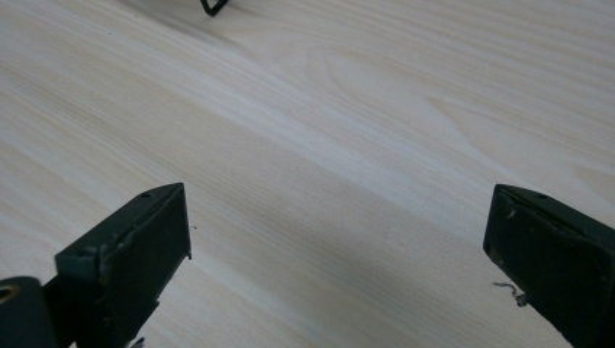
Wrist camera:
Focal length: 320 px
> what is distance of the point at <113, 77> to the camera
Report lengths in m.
Close to 0.214 m.
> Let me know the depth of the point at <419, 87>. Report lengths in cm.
19.5 cm, roughly.
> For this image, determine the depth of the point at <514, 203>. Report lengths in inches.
3.1 in, roughly.
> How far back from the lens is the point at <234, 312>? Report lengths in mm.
The depth is 158 mm.
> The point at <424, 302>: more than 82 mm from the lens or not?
Yep
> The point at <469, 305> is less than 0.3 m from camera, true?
Yep
